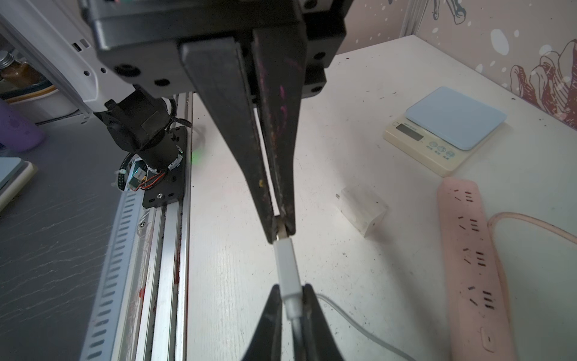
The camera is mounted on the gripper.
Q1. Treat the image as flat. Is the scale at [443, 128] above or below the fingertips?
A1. Above.

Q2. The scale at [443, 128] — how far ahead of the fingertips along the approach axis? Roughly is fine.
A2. ~12 inches.

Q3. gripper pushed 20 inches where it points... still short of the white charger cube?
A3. No.

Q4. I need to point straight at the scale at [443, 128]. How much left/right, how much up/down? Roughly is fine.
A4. 11 inches to the right, then 0 inches up.

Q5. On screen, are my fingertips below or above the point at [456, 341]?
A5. Above.

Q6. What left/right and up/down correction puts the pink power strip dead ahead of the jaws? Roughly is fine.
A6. 7 inches to the right, then 5 inches down.

